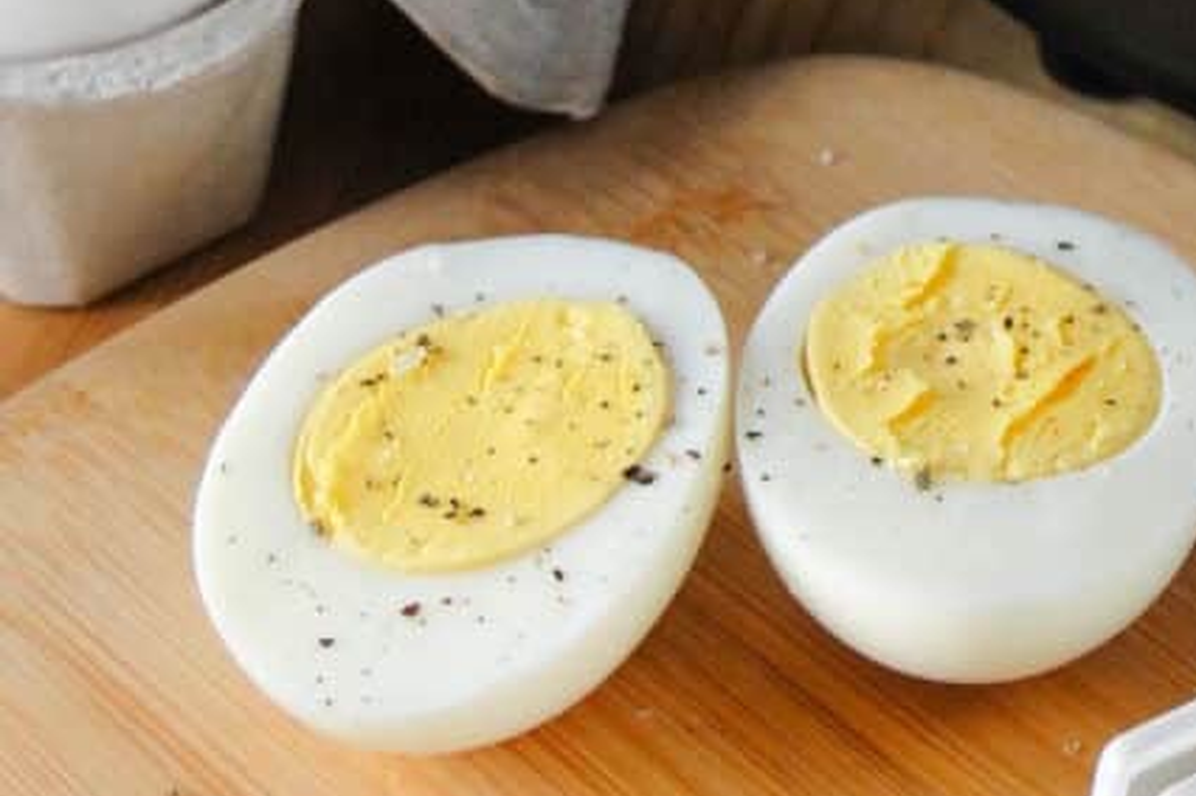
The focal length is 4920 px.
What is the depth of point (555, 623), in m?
0.430
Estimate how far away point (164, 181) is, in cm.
48.6
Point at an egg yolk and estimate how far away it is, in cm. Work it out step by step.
Pixel: (482, 431)
Edges: (302, 504), (665, 358)
Size in pixels = sqrt((665 - 302)^2 + (504 - 358)^2) = 391 px
Real size: about 3.5 cm
Distance from the camera = focal length * real size / size in pixels = 4920 * 3.5 / 391 = 44.0 cm
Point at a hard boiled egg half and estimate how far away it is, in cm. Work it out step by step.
Pixel: (465, 490)
Edges: (251, 679), (696, 277)
Size in pixels = sqrt((696 - 251)^2 + (679 - 277)^2) = 600 px
Real size: about 5.4 cm
Distance from the camera = focal length * real size / size in pixels = 4920 * 5.4 / 600 = 44.3 cm
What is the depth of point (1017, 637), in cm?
43.5
